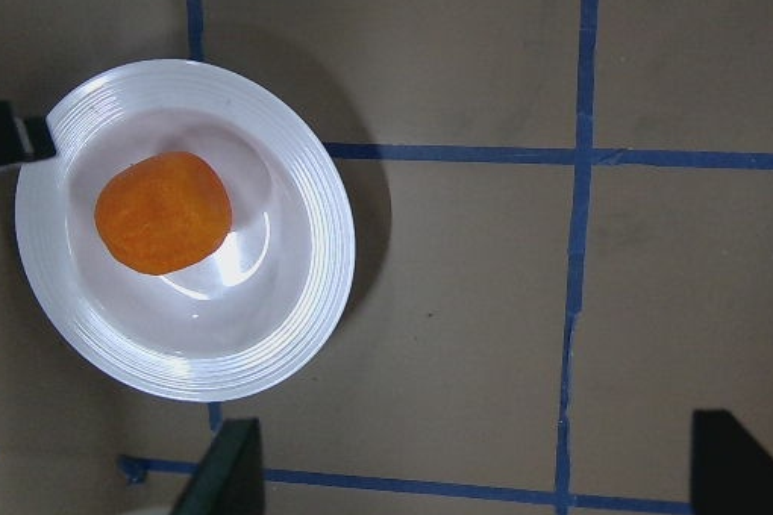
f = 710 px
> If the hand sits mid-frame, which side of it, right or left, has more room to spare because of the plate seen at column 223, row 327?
right
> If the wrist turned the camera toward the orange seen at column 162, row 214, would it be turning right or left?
left
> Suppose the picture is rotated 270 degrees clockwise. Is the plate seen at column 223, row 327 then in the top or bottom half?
bottom
